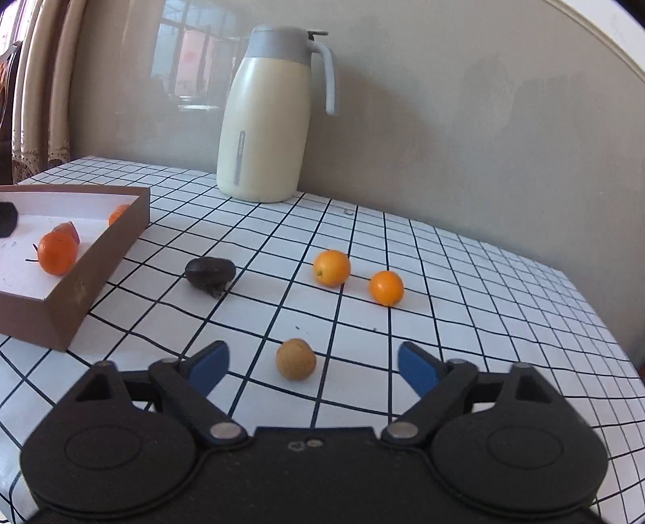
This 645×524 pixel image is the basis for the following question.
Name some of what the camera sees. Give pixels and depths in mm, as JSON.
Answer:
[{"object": "big cream jug", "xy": [263, 121], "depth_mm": 367}, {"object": "dark fruit", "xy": [210, 273], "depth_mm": 230}, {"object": "table", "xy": [463, 282], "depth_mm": 349}, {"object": "little tan ball", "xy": [295, 358], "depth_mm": 176}, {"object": "brown box", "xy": [105, 257], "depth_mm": 213}, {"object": "brown fruit", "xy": [69, 230], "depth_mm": 222}]

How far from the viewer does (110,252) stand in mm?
223

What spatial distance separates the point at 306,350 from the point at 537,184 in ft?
1.801

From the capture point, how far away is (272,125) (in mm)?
373

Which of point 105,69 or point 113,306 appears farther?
point 105,69

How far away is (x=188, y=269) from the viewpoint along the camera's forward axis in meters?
0.231

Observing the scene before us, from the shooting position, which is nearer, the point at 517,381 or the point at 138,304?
the point at 517,381

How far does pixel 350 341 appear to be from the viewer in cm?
22.8

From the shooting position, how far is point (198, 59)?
1.452 feet

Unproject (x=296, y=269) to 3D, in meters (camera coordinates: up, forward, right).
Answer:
(0.004, 0.301, -0.020)

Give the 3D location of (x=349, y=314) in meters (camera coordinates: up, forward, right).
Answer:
(-0.035, 0.257, 0.029)

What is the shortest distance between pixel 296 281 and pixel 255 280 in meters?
0.039

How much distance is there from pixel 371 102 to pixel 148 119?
1.522ft

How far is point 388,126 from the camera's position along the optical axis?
459 mm

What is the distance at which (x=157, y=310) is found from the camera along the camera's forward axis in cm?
21.1

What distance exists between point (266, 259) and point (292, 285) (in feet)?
0.163

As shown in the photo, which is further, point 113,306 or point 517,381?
point 113,306

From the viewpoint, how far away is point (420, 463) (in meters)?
0.047
